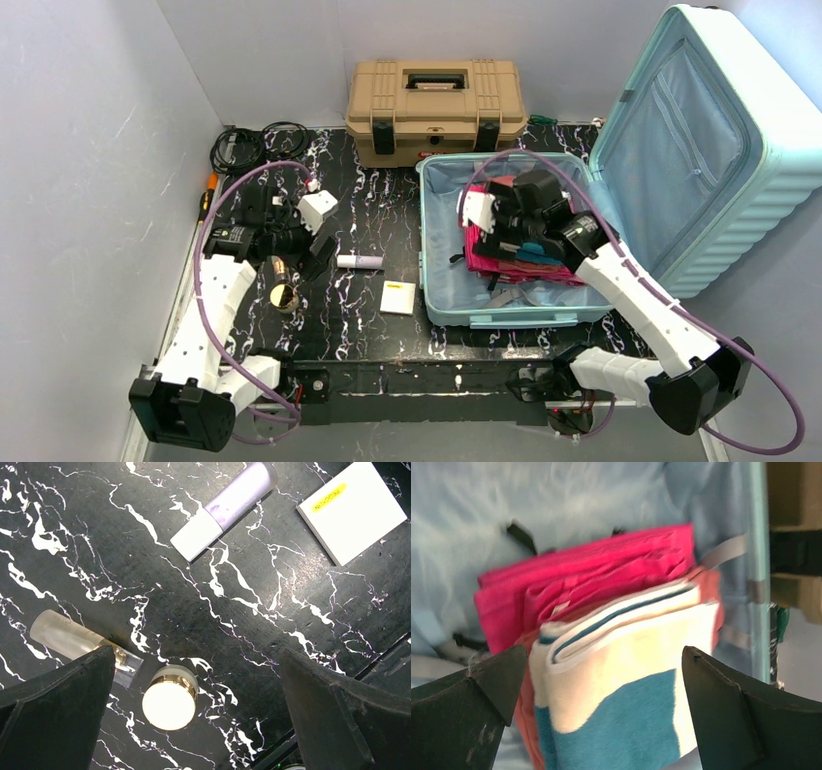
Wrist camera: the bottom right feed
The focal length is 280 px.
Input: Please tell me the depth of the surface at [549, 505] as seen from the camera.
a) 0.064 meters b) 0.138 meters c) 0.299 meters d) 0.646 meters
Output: c
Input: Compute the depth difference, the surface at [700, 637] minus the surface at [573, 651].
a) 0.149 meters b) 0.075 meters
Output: b
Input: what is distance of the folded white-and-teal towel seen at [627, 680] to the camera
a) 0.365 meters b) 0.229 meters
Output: b
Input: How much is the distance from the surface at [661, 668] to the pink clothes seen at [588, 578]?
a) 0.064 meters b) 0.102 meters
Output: b
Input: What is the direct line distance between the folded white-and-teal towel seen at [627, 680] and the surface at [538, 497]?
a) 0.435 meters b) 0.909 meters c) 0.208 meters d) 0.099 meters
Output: c
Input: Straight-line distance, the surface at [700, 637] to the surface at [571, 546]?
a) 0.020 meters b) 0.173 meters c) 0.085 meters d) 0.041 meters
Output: b
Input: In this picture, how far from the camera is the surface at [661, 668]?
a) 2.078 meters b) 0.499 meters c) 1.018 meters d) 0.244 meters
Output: d
